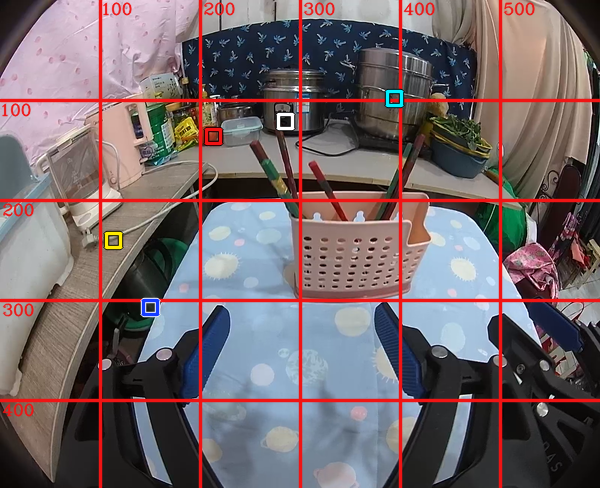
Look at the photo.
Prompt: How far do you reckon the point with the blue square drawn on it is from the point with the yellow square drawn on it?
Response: 238 millimetres

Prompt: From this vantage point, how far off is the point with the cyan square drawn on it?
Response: 575 millimetres

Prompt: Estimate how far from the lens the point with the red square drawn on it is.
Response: 750 millimetres

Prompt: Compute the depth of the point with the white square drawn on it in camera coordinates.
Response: 742 millimetres

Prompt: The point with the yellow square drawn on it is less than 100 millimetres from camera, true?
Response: no

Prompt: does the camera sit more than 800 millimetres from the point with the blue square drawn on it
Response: no

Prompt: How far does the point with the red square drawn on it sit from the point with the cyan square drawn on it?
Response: 643 millimetres

